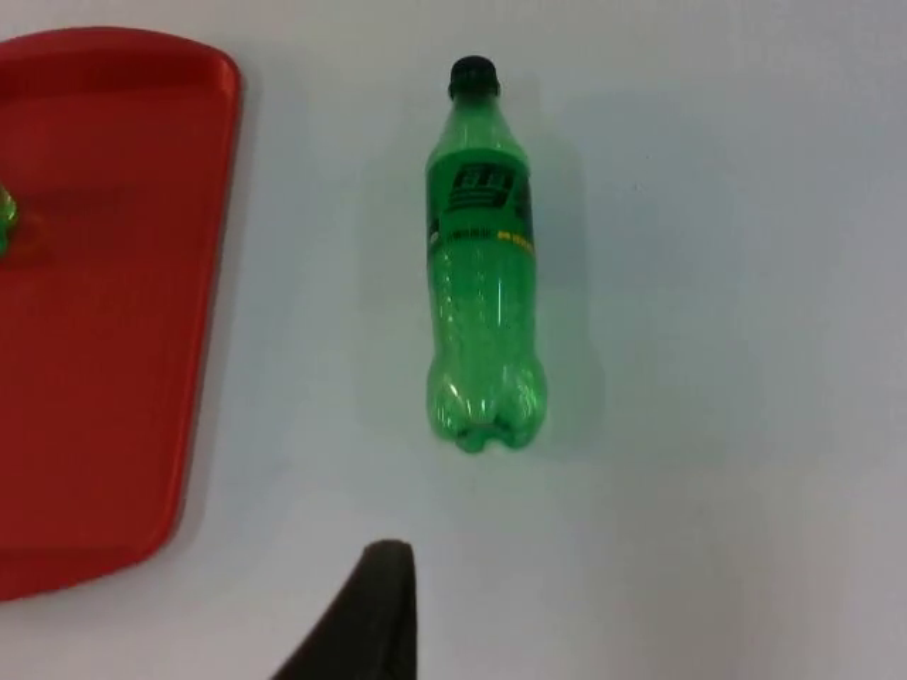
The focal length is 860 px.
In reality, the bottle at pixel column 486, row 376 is 2.2 in wide.
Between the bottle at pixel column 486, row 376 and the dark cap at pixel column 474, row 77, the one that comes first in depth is the bottle.
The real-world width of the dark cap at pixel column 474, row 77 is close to 1.1 in.
